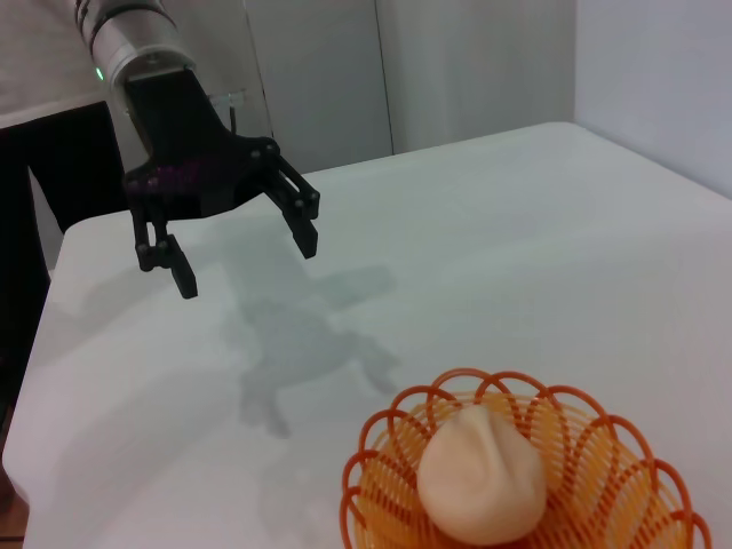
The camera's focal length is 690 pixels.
When pixel (644, 152) and pixel (262, 276) are compared by camera distance, the farther is pixel (644, 152).
The distance from the camera to pixel (503, 145) is 83.1 centimetres.
The depth at pixel (87, 519) is 38.0 centimetres.
Pixel (673, 38) is at a depth of 68.1 centimetres.
Along the camera's viewing axis, pixel (262, 407) is 44.8 centimetres out.
